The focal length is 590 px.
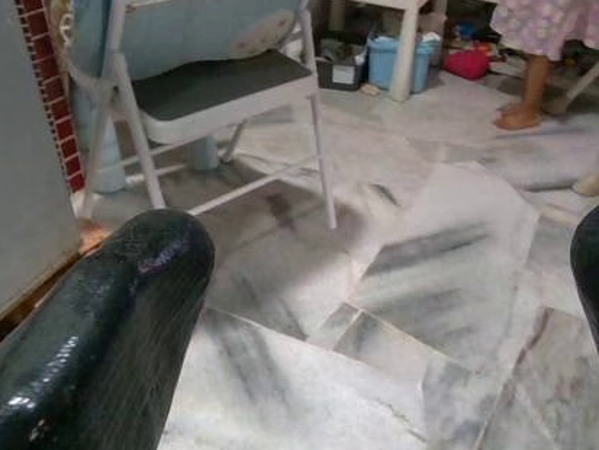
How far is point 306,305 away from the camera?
3.903 ft

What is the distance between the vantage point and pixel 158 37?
98.9 centimetres

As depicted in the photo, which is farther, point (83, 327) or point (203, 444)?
point (203, 444)

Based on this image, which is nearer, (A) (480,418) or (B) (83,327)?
(B) (83,327)

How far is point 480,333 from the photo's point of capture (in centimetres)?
113.4

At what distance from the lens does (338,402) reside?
1.006m

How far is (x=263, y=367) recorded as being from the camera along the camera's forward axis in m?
1.066

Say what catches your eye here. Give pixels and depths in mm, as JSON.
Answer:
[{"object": "small white table", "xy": [406, 45], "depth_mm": 1871}]

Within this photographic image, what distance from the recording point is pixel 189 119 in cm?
100.5

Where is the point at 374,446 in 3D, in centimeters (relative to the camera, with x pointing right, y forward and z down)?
(12.1, 94.2, 35.2)

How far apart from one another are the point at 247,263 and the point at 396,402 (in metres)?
0.455

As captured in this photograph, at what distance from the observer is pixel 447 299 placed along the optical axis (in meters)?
1.208

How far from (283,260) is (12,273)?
0.573 metres

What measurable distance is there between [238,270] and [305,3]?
22.09 inches

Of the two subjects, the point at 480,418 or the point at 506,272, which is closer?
the point at 480,418

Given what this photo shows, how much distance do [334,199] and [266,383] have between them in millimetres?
586

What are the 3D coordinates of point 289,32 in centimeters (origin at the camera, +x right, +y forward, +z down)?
(-2.0, 120.1, -39.1)

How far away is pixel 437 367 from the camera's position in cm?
106.5
